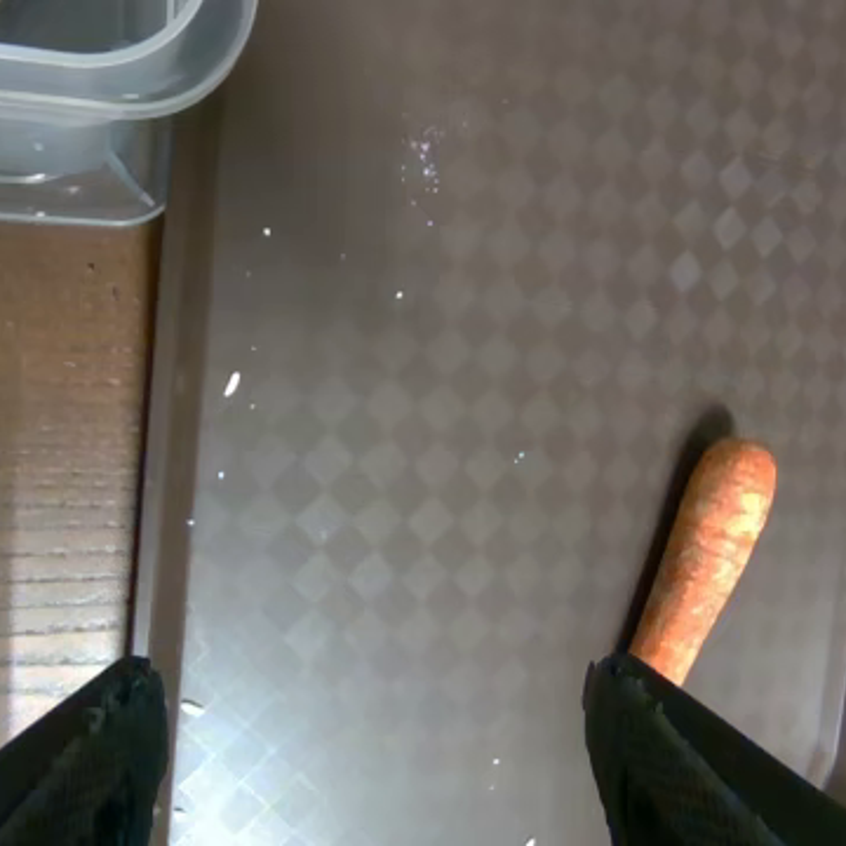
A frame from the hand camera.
Query: Suppose the carrot is slid to the right in the camera's view while the gripper stays still. Relative to the gripper, is the carrot moving away from it or toward it?
Result: away from it
Query: Is the carrot's pixel x-coordinate less than half the image width?
Result: no
